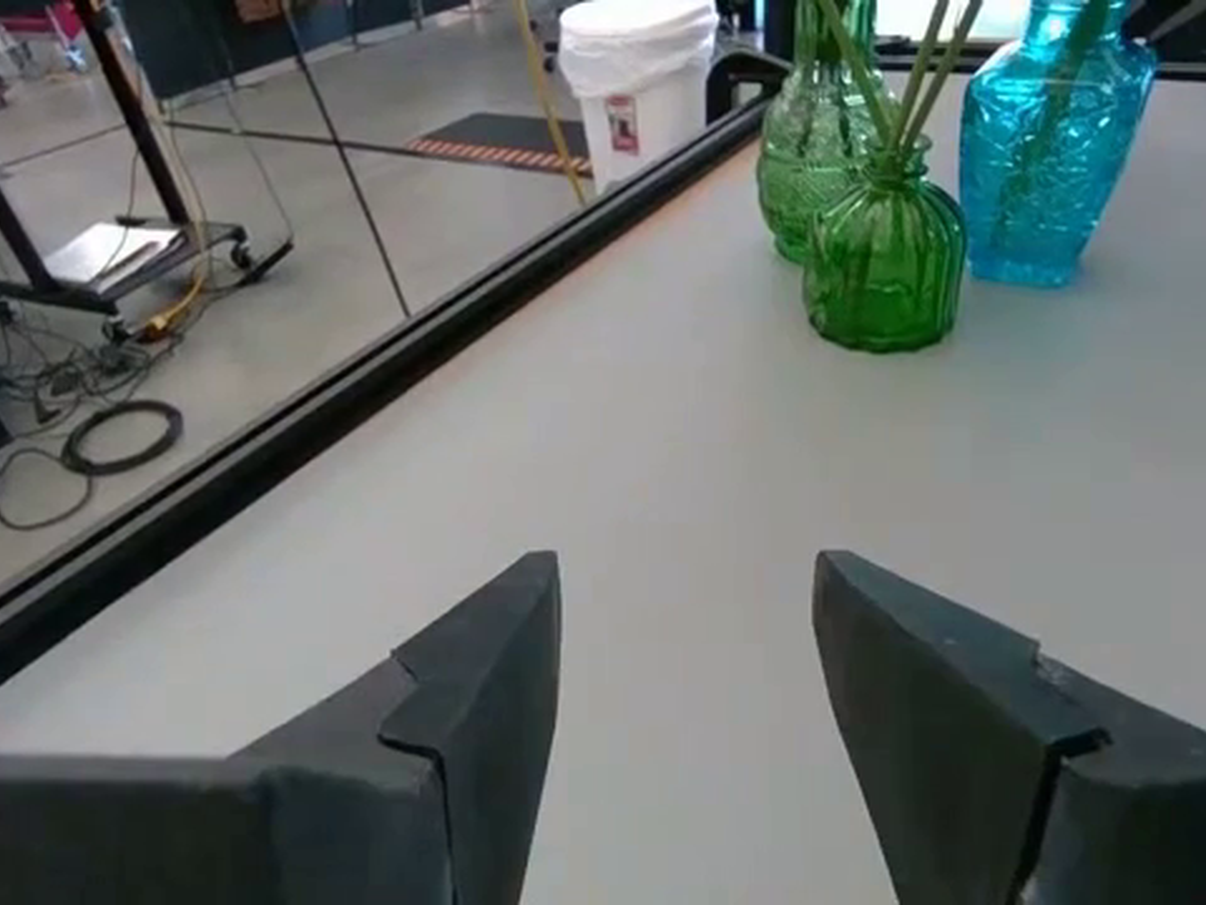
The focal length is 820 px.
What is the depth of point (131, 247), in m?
2.77
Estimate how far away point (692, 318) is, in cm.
40.4
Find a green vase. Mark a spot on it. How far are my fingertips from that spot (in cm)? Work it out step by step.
Where the fingertips would meet: at (690, 603), depth ≈ 11.0 cm
Green vase: at (885, 265), depth ≈ 33.8 cm
Ahead = object depth - fingertip depth = 33.8 - 11.0 = 22.8 cm
Right of the fingertips ≈ 10.3 cm
Down from the fingertips ≈ -10.1 cm
Total distance = √(ahead² + right² + down²) = √(22.8² + 10.3² + (-10.1)²) = 27.0 cm
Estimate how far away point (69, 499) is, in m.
1.95
